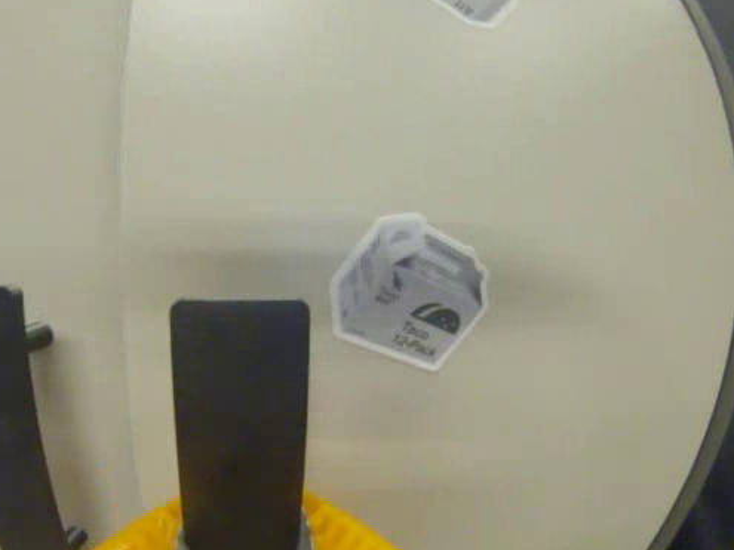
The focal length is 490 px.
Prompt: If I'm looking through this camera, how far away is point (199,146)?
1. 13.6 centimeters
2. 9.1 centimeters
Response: 1. 13.6 centimeters

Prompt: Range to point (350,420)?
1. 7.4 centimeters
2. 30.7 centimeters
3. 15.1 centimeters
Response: 3. 15.1 centimeters

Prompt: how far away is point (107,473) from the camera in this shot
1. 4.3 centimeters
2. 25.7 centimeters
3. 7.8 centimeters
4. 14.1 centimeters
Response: 4. 14.1 centimeters

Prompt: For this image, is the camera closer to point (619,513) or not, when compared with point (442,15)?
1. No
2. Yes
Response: 1. No

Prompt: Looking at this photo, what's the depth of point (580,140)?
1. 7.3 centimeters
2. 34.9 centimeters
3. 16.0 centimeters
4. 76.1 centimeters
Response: 3. 16.0 centimeters

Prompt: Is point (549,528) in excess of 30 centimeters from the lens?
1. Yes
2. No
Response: 2. No

